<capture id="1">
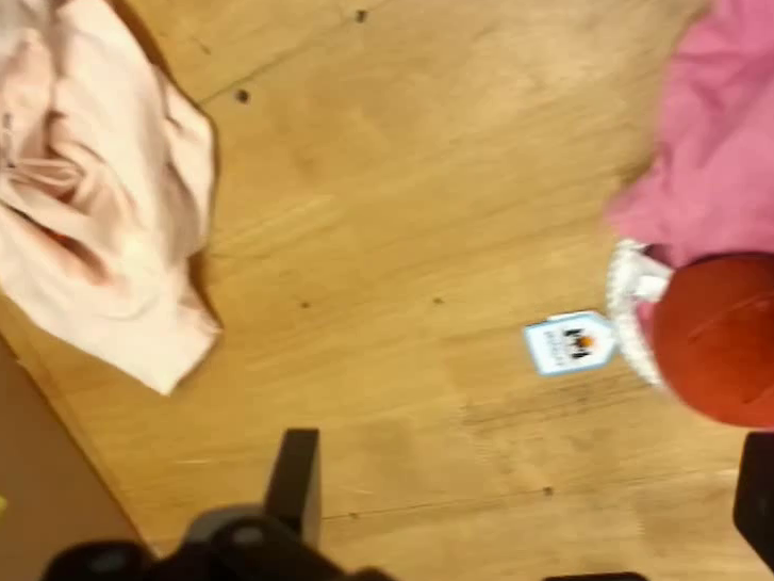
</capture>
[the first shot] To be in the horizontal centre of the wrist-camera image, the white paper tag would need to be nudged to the left.
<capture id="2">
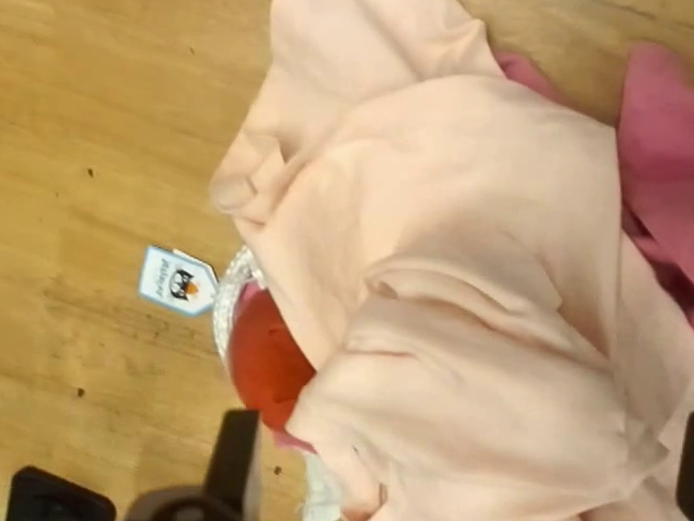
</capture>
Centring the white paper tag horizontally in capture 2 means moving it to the right.
